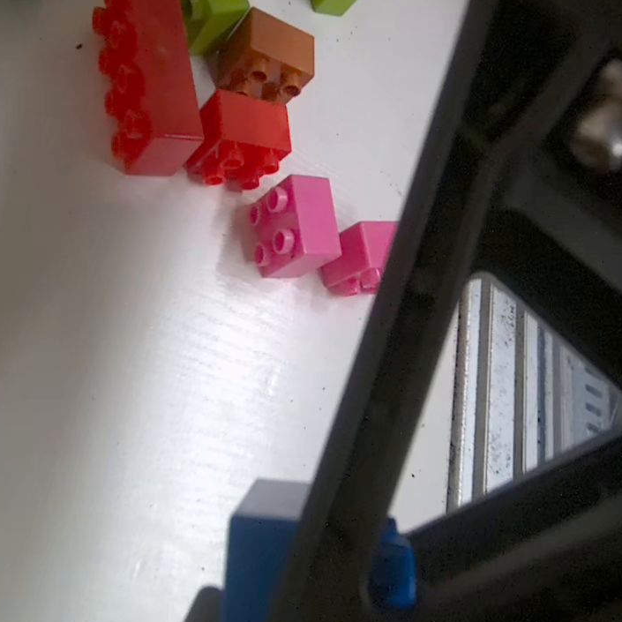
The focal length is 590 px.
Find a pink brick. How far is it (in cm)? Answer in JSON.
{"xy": [294, 221], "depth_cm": 23.1}
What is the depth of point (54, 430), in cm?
18.9
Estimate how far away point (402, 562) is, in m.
0.074
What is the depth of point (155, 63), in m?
0.210
